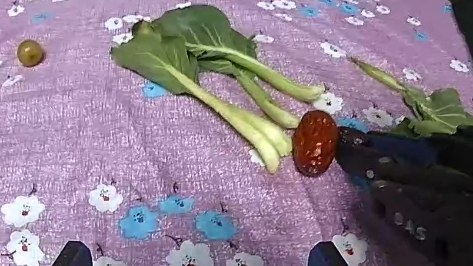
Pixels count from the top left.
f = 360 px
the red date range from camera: 21 cm
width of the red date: 3 cm
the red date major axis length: 4 cm
